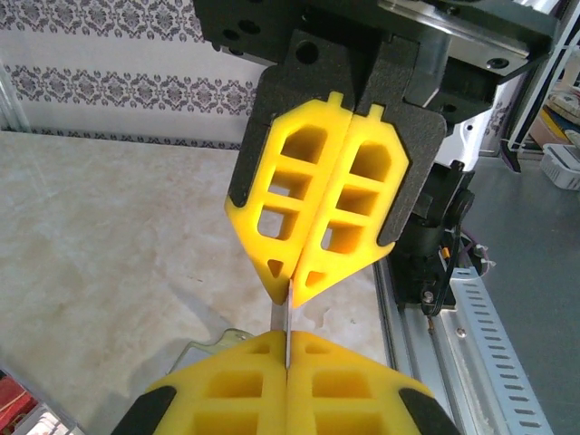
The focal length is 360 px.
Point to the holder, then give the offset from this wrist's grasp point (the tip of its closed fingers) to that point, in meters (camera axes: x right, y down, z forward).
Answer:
[196,348], offset (-0.090, 0.096, 0.268)

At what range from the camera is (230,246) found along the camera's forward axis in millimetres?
485

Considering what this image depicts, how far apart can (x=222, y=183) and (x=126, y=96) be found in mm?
311

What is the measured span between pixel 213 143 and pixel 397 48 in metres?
0.712

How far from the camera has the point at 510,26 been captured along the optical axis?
97mm

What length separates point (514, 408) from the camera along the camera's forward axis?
0.335m

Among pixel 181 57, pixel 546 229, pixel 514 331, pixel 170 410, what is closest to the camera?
pixel 170 410

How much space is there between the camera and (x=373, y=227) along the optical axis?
4.10 inches

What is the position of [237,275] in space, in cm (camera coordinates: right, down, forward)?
(-5.7, 6.9, 44.5)

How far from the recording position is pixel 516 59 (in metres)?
0.103

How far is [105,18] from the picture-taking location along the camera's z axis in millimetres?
627

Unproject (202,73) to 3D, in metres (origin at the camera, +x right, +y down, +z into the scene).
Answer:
(-0.156, -0.280, 0.678)

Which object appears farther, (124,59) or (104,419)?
(124,59)

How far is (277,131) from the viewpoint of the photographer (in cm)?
9.5

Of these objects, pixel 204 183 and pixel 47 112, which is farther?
pixel 47 112

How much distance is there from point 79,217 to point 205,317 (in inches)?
10.50

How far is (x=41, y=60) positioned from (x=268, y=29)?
31.00 inches

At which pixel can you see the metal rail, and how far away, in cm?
(470, 317), 41.2 cm

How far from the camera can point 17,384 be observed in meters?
0.270

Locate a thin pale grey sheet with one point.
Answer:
[279,312]
